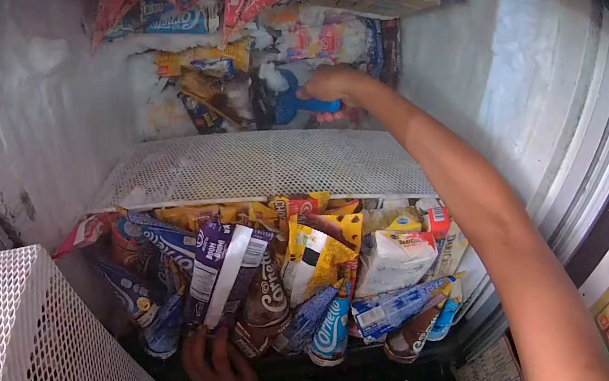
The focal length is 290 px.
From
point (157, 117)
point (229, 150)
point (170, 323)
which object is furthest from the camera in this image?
point (157, 117)

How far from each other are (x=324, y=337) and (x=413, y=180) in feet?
0.796

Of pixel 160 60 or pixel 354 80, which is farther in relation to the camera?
pixel 160 60

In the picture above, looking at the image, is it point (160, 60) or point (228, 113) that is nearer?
point (160, 60)

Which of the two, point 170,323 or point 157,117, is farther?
point 157,117

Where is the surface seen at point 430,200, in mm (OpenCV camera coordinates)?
(162, 9, 348)

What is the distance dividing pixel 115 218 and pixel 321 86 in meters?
0.302

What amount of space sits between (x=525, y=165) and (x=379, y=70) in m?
0.339

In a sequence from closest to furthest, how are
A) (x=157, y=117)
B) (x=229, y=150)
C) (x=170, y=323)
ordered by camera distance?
1. (x=170, y=323)
2. (x=229, y=150)
3. (x=157, y=117)

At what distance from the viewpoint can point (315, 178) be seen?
376 millimetres

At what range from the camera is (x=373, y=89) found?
30.9 centimetres

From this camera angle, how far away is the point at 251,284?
0.279 meters

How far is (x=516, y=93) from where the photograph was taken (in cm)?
26.2

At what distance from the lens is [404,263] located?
290 millimetres

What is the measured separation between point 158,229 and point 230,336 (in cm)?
15.4

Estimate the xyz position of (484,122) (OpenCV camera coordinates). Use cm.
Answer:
(23.8, -9.7, 32.6)

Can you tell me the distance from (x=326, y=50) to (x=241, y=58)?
0.596 feet

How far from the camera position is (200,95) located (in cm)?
49.3

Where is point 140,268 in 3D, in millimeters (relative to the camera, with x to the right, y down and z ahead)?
(-236, 107, 358)

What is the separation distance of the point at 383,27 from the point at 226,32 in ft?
1.014

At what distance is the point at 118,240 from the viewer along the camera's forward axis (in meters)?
0.286

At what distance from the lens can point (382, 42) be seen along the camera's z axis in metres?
0.512

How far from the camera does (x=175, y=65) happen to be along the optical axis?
469mm
